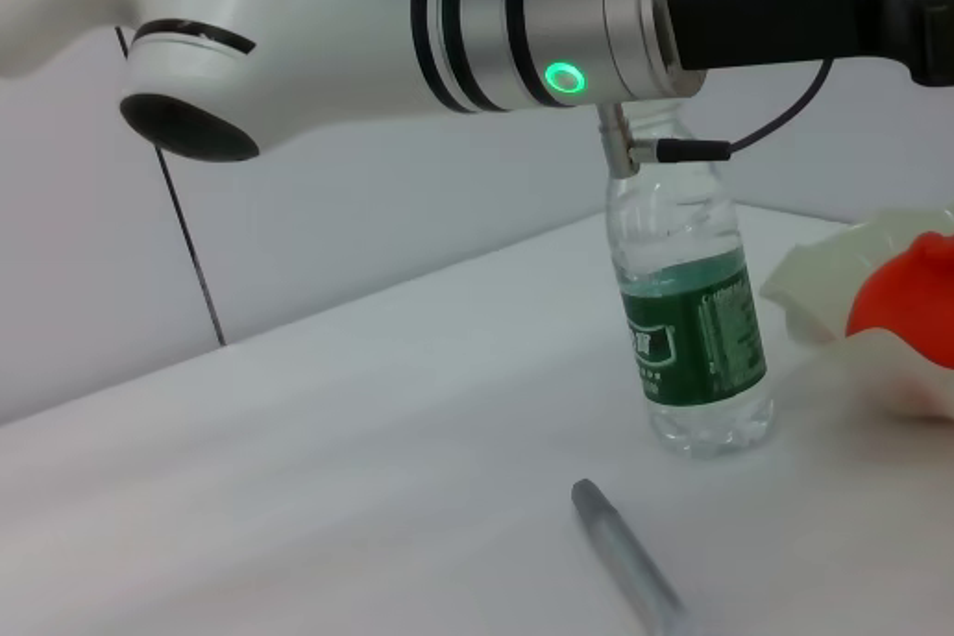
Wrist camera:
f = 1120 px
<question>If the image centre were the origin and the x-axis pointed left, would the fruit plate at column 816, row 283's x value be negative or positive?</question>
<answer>Negative</answer>
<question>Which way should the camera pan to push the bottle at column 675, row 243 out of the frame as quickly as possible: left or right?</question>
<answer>Left</answer>
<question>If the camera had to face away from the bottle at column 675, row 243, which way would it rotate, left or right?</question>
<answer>Left</answer>
